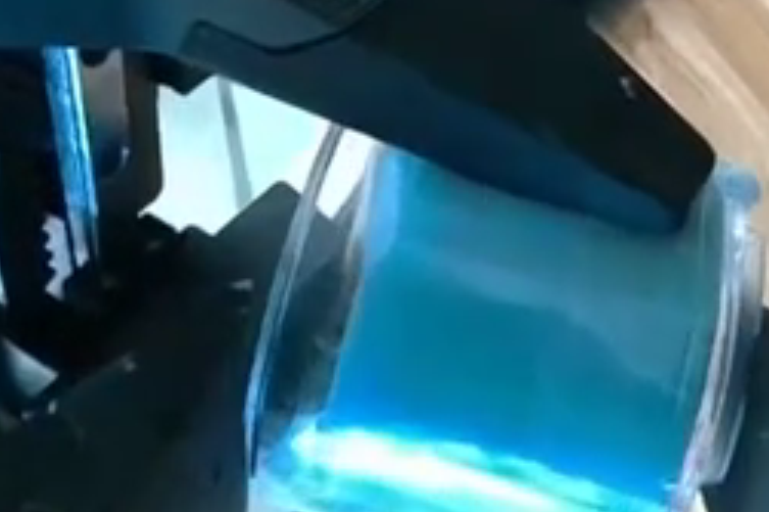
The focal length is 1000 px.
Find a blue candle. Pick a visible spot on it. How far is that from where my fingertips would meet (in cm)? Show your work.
Where the fingertips would meet: at (487, 351), depth ~ 11.0 cm
Blue candle: at (494, 424), depth ~ 9.0 cm
Forward = object depth - fingertip depth = 9.0 - 11.0 = -2.0 cm
Right of the fingertips ~ -0.1 cm
Down from the fingertips ~ 0.3 cm
Straight-line distance = sqrt(forward**2 + right**2 + down**2) = sqrt((-2.0)**2 + (-0.1)**2 + 0.3**2) = 2.0 cm
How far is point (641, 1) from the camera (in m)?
0.580
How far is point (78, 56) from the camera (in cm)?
13.3
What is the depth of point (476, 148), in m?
0.094
